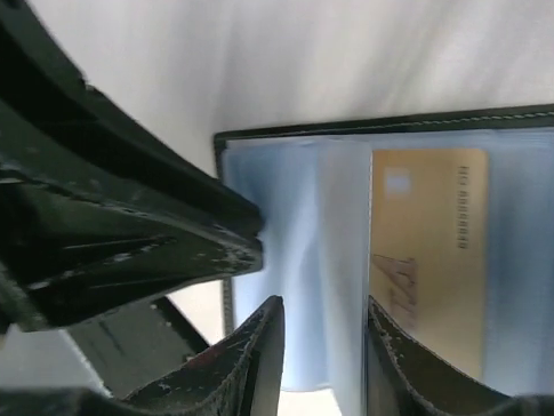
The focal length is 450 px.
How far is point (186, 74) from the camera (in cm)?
20.7
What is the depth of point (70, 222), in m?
0.143
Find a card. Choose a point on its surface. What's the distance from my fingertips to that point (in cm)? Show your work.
Where the fingertips would meet: pixel (321, 304), depth ≈ 14.9 cm
Card: pixel (430, 191), depth ≈ 13.8 cm
Ahead = object depth - fingertip depth = 13.8 - 14.9 = -1.1 cm
Right of the fingertips ≈ 3.4 cm
Down from the fingertips ≈ -3.6 cm
Distance = √(ahead² + right² + down²) = √((-1.1)² + 3.4² + (-3.6)²) = 5.1 cm
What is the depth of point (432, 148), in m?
0.135
